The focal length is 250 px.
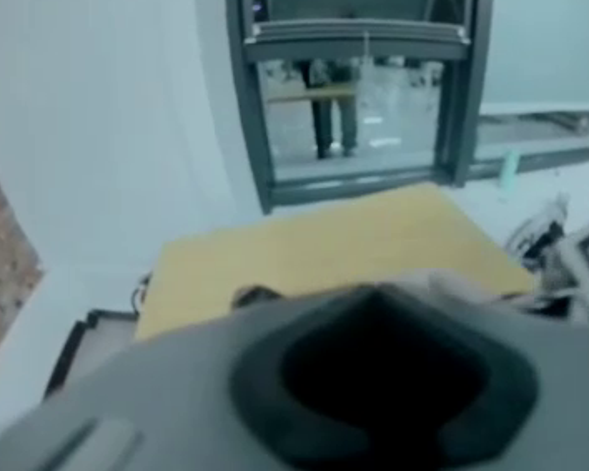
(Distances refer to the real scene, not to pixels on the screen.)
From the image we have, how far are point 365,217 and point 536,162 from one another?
1317 mm

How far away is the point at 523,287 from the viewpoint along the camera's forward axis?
0.295 metres

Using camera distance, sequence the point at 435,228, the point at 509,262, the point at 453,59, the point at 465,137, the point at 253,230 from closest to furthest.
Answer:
the point at 509,262 → the point at 435,228 → the point at 253,230 → the point at 453,59 → the point at 465,137

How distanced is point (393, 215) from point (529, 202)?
3.345 ft

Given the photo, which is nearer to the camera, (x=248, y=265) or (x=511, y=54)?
(x=248, y=265)

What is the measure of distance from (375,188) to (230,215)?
0.663m

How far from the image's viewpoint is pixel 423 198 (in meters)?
0.495

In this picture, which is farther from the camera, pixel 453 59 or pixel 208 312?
pixel 453 59

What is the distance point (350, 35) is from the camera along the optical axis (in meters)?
0.655

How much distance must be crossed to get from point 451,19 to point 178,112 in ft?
3.446

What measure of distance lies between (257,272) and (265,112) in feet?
2.866

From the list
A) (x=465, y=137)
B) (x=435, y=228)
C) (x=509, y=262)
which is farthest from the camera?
(x=465, y=137)

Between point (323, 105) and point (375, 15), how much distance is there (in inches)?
35.40

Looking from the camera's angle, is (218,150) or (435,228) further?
(218,150)

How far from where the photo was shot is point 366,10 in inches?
29.94

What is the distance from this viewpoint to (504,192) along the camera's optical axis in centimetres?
95.0

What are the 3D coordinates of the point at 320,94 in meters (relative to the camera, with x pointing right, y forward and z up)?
(0.131, 1.509, 0.936)

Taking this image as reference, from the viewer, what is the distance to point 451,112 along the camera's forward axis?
869 mm

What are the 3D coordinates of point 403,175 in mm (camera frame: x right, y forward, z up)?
(516, 1102, 275)

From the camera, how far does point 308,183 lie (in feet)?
3.864

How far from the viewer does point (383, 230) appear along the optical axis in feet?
1.485

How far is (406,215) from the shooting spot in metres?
0.469

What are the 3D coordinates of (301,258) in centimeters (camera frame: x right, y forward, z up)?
(1.2, 44.8, -4.0)
